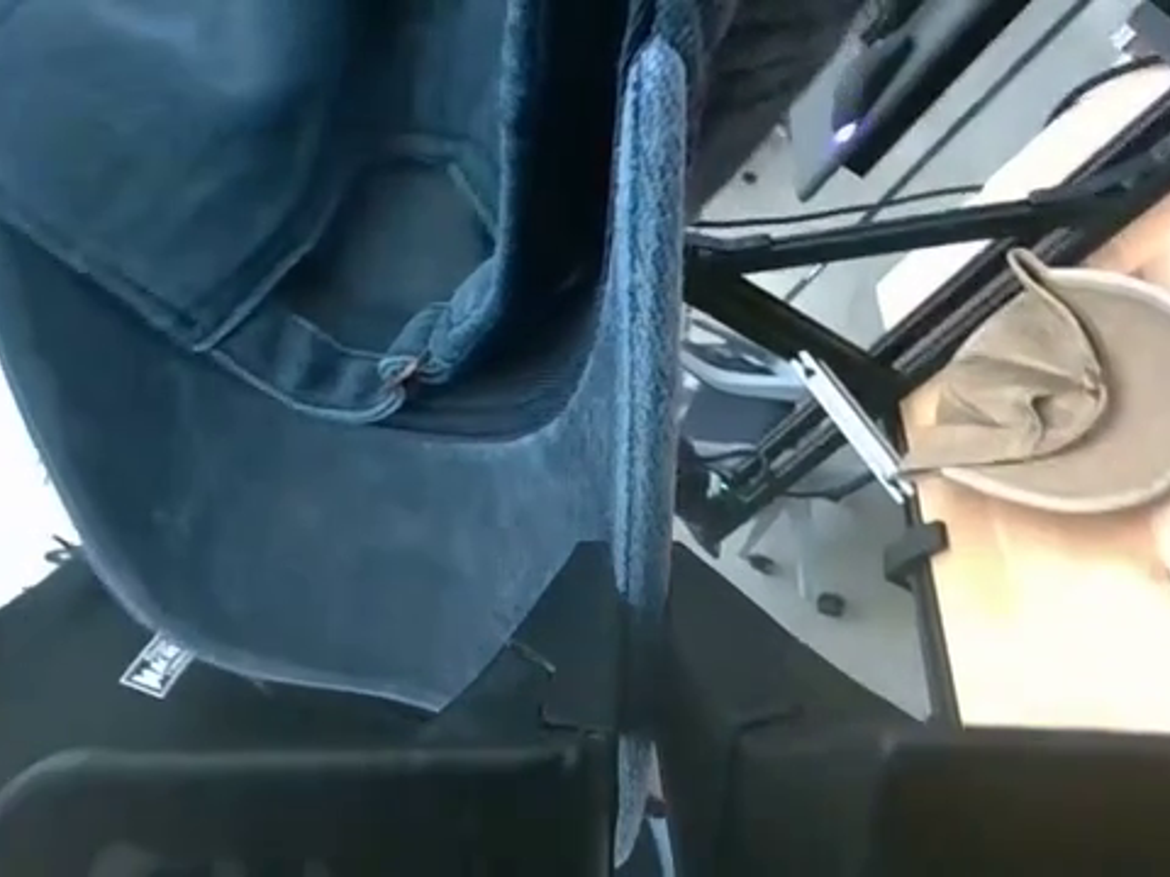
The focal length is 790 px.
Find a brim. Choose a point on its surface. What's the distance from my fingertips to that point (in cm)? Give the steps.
Where the fingertips would meet: at (625, 579), depth ~ 10.9 cm
Brim: at (1132, 461), depth ~ 47.5 cm
Ahead = object depth - fingertip depth = 47.5 - 10.9 = 36.6 cm
Right of the fingertips ~ 34.4 cm
Down from the fingertips ~ -0.8 cm
Distance = sqrt(ahead**2 + right**2 + down**2) = sqrt(36.6**2 + 34.4**2 + (-0.8)**2) = 50.2 cm
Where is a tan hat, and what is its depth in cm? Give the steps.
Pixel: (1083, 390)
Edges: (1043, 507), (1108, 275)
Span in pixels = sqrt((1108 - 1043)**2 + (507 - 275)**2) = 241 px
Actual span ~ 15.5 cm
Distance = focal length * actual span / span in pixels = 790 * 15.5 / 241 = 50.8 cm
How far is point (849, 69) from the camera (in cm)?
96.6
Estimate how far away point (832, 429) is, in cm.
76.7
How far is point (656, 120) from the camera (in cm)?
7.9
